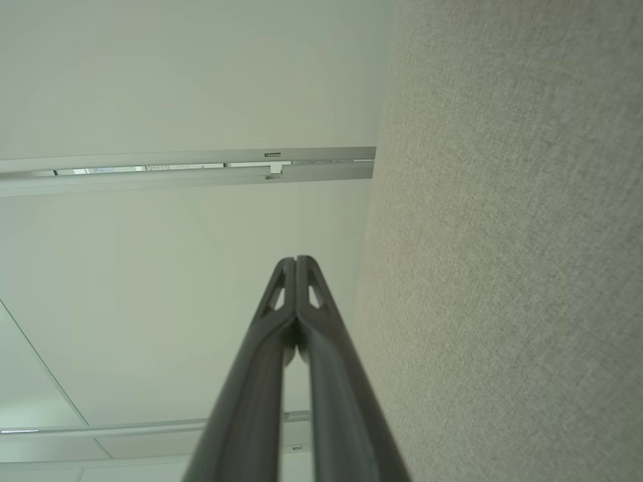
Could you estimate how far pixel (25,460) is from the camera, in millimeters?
1321 mm.
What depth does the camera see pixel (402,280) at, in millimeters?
313 mm.
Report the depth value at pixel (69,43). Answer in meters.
0.547 m.
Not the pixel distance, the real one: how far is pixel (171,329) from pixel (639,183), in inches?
41.5 in.
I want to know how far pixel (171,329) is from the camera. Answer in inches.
38.0 in.
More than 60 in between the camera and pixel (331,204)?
No.
